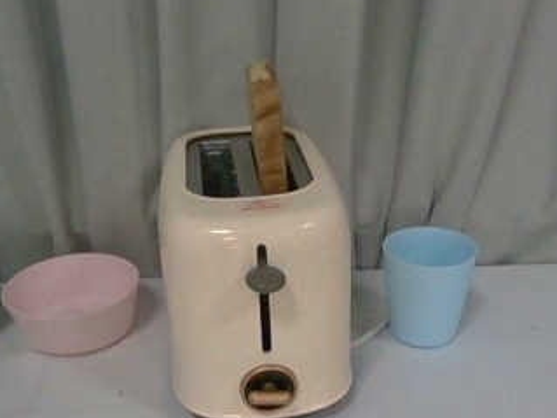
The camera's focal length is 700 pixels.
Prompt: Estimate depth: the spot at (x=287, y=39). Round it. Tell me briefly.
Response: Around 59 centimetres.

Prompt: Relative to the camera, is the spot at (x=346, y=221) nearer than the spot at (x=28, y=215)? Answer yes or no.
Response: yes

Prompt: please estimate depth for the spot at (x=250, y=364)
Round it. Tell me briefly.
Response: 46 centimetres, roughly.

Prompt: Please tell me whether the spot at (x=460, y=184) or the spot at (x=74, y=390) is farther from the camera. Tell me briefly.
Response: The spot at (x=460, y=184) is the farther one.

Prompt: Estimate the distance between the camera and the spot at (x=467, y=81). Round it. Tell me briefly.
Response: The spot at (x=467, y=81) sits about 61 centimetres away.

